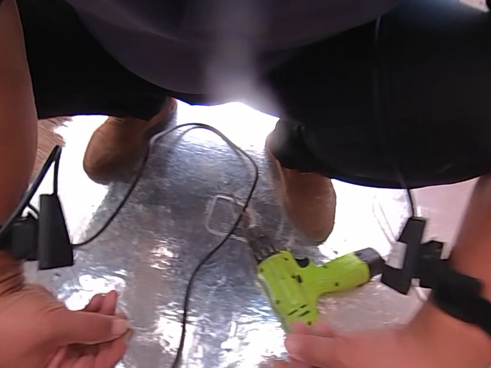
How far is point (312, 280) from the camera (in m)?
0.487
